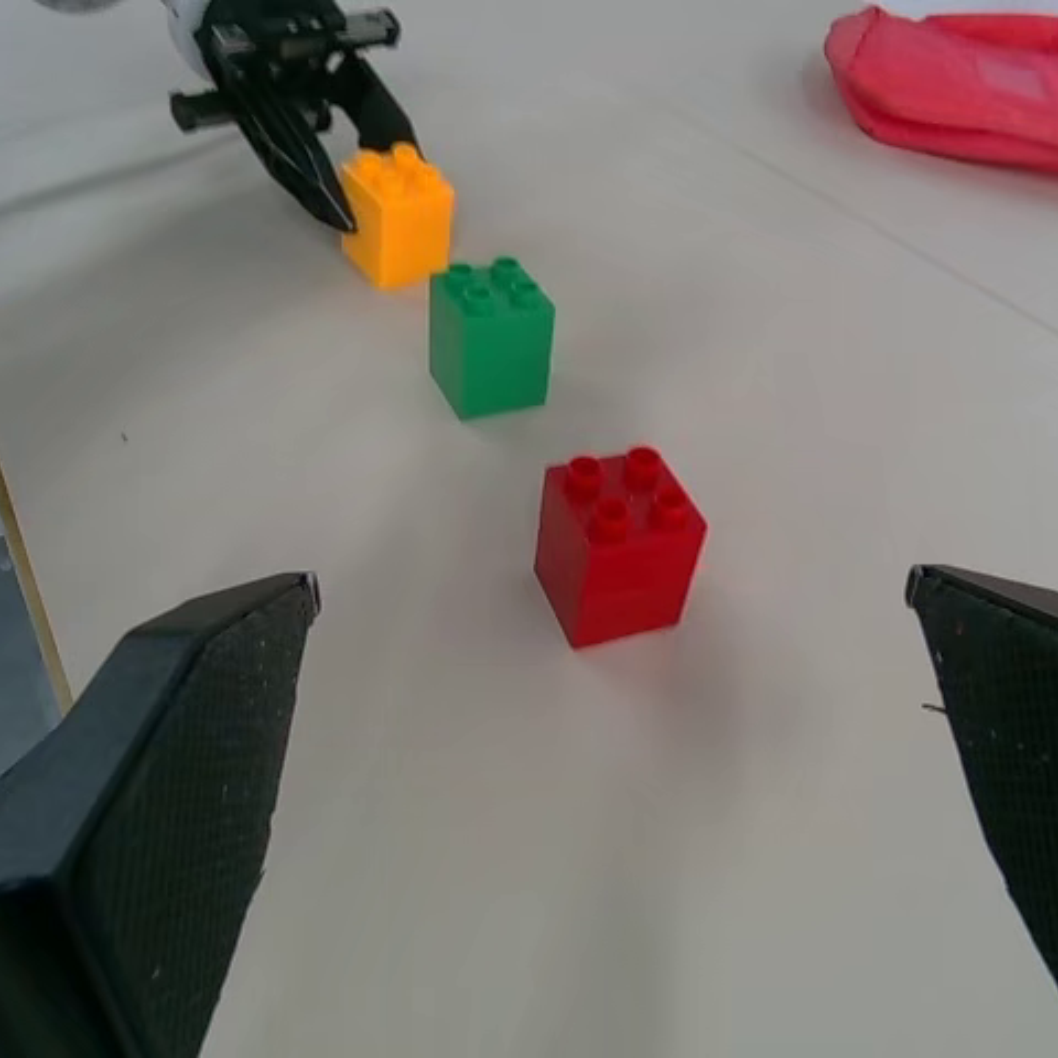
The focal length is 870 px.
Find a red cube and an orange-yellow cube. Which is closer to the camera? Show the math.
Red cube: pixel (622, 530), depth ≈ 20.1 cm
Orange-yellow cube: pixel (402, 197), depth ≈ 31.9 cm
Compare the depths: 20.1 < 31.9
Answer: red cube
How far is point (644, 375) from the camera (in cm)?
31.5
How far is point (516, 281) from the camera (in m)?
0.271
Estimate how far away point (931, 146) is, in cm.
51.7
